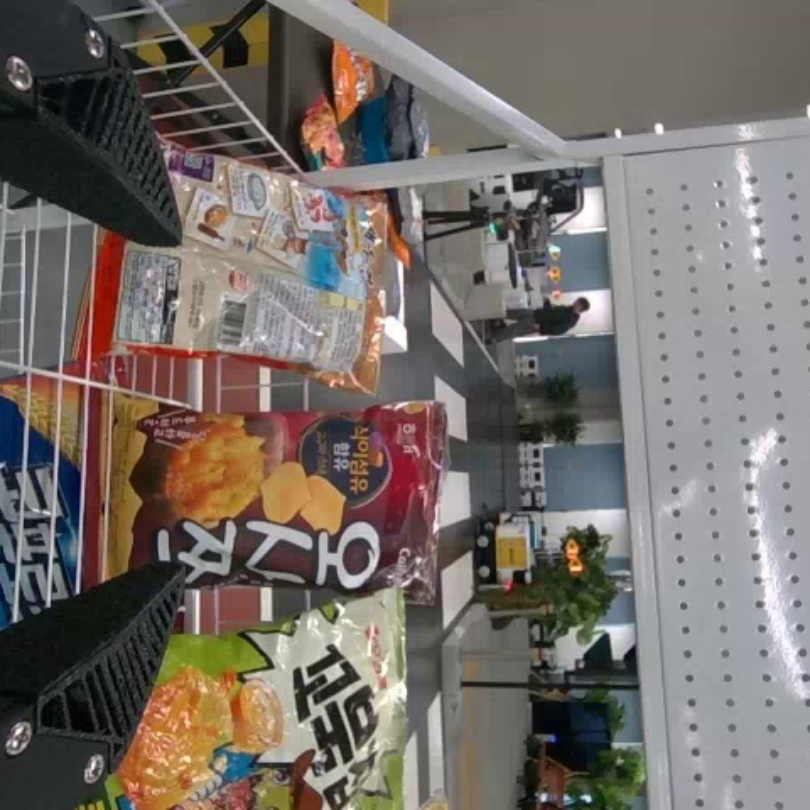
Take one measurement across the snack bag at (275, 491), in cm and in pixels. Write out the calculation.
Physical span ≈ 22.7 cm
Edges: (111, 480), (436, 503)
Apparent span = sqrt((436 - 111)^2 + (503 - 480)^2) = 326 px
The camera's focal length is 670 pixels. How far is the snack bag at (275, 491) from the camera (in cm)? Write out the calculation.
Depth = focal length * physical span / apparent span = 670 * 22.7 / 326 = 46.7 cm
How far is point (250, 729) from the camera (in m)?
0.41
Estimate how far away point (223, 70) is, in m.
1.99
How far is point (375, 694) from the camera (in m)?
0.46
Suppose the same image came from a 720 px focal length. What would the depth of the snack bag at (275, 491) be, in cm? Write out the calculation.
Depth = focal length * physical span / apparent span = 720 * 22.7 / 326 = 50.1 cm
